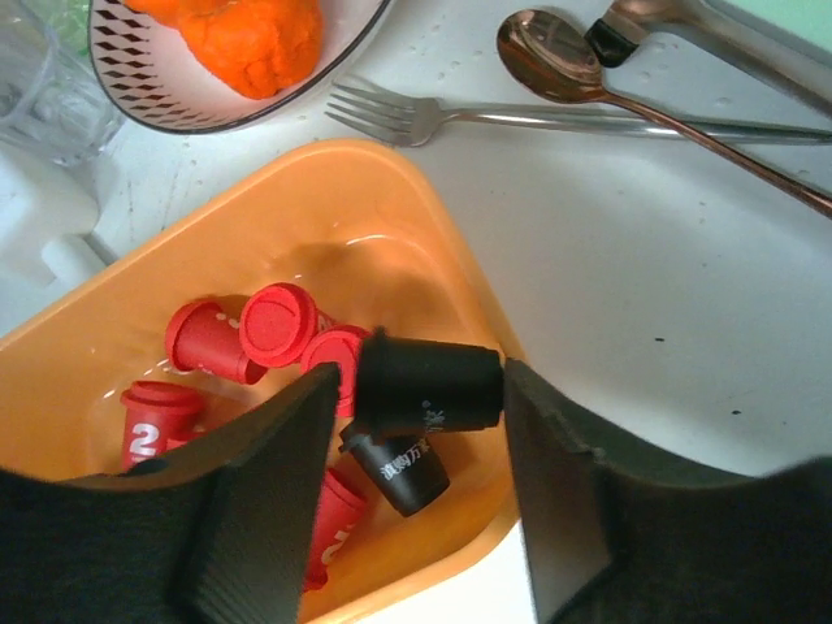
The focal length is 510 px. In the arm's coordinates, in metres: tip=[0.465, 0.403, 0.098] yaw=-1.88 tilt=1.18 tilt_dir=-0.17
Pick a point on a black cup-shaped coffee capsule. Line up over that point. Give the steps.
Black cup-shaped coffee capsule: pixel (417, 386)
Spot straight below the gripper: (400, 377)
Error right in the image ≈ 0.008 m
Error up in the image ≈ -0.004 m
Image right, in the arm's axes = (cos(yaw), sin(yaw)) = (cos(-1.88), sin(-1.88)) = (-0.304, -0.953)
Image up, in the arm's axes = (-sin(yaw), cos(yaw)) = (0.953, -0.304)
Move = error right · image right + error up · image up = 0.008 · (-0.304, -0.953) + (-0.004) · (0.953, -0.304) = (-0.006, -0.006) m
Target = tip + move = (0.465, 0.403) + (-0.006, -0.006) = (0.459, 0.397) m
Distance to move = √((-0.006)² + (-0.006)²) = 0.008 m
Already lined up (within 0.02 m)? 0.008 < 0.02, so yes
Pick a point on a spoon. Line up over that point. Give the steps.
Spoon: pixel (544, 52)
Spot straight below the gripper: (400, 377)
Error right in the image ≈ 0.046 m
Error up in the image ≈ 0.154 m
Image right, in the arm's axes = (cos(yaw), sin(yaw)) = (cos(-1.88), sin(-1.88)) = (-0.304, -0.953)
Image up, in the arm's axes = (-sin(yaw), cos(yaw)) = (0.953, -0.304)
Move = error right · image right + error up · image up = 0.046 · (-0.304, -0.953) + 0.154 · (0.953, -0.304) = (0.133, -0.091) m
Target = tip + move = (0.465, 0.403) + (0.133, -0.091) = (0.598, 0.312) m
Distance to move = √(0.133² + (-0.091)²) = 0.161 m
Already lined up (within 0.02 m)? 0.161 ≥ 0.02, so no
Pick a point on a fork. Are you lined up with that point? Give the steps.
Fork: pixel (399, 120)
Spot straight below the gripper: (400, 377)
Error right in the image ≈ -0.027 m
Error up in the image ≈ 0.145 m
Image right, in the arm's axes = (cos(yaw), sin(yaw)) = (cos(-1.88), sin(-1.88)) = (-0.304, -0.953)
Image up, in the arm's axes = (-sin(yaw), cos(yaw)) = (0.953, -0.304)
Move = error right · image right + error up · image up = -0.027 · (-0.304, -0.953) + 0.145 · (0.953, -0.304) = (0.146, -0.018) m
Target = tip + move = (0.465, 0.403) + (0.146, -0.018) = (0.611, 0.385) m
Distance to move = √(0.146² + (-0.018)²) = 0.147 m
Lined up (within 0.02 m)? 0.147 ≥ 0.02, so no
